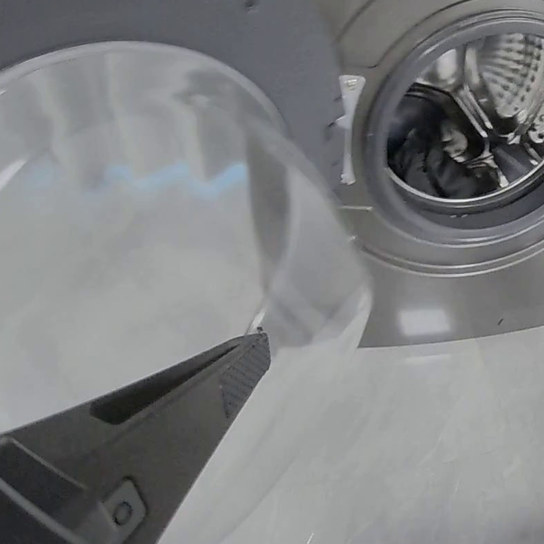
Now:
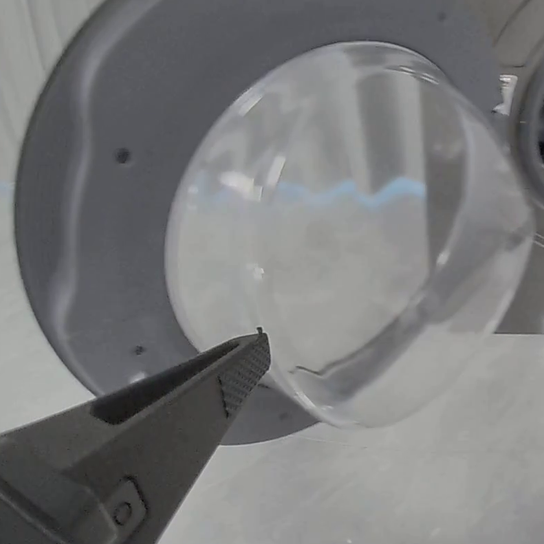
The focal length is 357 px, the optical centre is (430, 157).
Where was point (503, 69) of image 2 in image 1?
[348, 69]
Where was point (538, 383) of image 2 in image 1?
[390, 401]
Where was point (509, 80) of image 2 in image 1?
[355, 83]
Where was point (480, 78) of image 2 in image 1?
[306, 89]
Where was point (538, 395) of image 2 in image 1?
[390, 414]
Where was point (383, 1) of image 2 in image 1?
out of view
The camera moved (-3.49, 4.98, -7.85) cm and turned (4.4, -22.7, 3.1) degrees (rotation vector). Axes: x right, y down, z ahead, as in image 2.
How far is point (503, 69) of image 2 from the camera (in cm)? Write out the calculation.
Same point in image 1: (348, 69)
Lens distortion: small
Corrected for the turn = (348, 69) rotated by (-4.4, 22.7, -3.1) degrees = (488, 99)
Disparity in y = 99 − 69 = 30 px
Pixels from centre = 99 − 157 = -58 px
Depth = (focal length × move down − pixels from centre × move ahead) / disparity = (357 × 4.98 − (-58) × (-7.85)) / 30 = (1777.86 − 455.3) / 30 = 1322.56 / 30 = 44.1 cm
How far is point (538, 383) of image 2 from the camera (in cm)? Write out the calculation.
Same point in image 1: (390, 401)
Lens distortion: too large to triangulate
Depth by eye ≈ 57.5 cm
